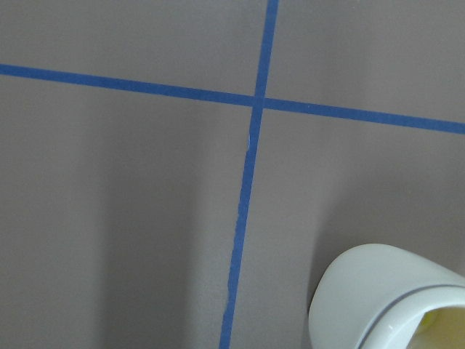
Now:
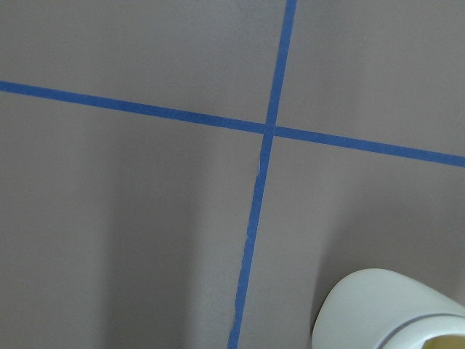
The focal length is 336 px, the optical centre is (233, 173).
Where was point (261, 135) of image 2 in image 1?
[251, 108]
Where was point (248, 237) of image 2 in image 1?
[239, 215]
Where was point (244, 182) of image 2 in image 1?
[234, 158]
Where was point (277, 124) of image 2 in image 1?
[266, 96]
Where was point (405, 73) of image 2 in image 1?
[401, 37]
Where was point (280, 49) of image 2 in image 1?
[268, 16]
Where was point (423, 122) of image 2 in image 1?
[422, 88]
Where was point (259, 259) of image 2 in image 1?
[251, 237]
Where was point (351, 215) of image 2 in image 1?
[347, 189]
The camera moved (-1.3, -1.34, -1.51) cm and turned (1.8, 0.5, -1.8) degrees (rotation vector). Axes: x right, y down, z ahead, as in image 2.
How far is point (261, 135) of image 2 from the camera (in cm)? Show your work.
In image 1: (251, 108)
Lens distortion: small
Without the rotation = (251, 108) rotated by (-1.8, -0.5, 1.8) degrees = (250, 119)
Parallax in y = 119 - 135 = -16 px
Pixels from centre = 119 - 173 = -54 px
Depth = (focal length · move down - pixels from centre · move ahead) / parallax = (336 · (-1.34) - (-54) · (-1.51)) / (-16) = (-450.24 - 81.54) / (-16) = -531.78 / (-16) = 33.2 cm
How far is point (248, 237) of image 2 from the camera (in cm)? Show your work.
In image 1: (239, 215)
Lens distortion: small
Without the rotation = (239, 215) rotated by (-1.8, -0.5, 1.8) degrees = (235, 226)
Parallax in x = 235 - 248 = -13 px
Pixels from centre = 235 - 233 = 2 px
Depth = (focal length · move right - pixels from centre · move ahead) / parallax = (336 · (-1.3) - 2 · (-1.51)) / (-13) = (-436.8 - (-3.02)) / (-13) = -433.78 / (-13) = 33.4 cm
